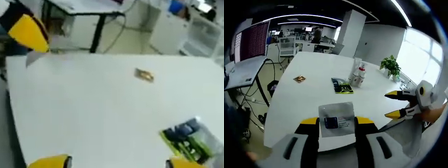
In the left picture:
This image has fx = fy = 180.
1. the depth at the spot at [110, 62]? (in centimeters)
55.7 centimeters.
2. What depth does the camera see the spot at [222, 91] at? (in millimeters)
669 millimeters.
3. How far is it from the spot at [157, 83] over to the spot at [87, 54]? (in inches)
9.3 inches.
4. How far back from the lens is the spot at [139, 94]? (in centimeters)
45.4 centimeters.
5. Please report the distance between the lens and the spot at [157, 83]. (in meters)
0.539 meters.
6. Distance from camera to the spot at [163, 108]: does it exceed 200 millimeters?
Yes.
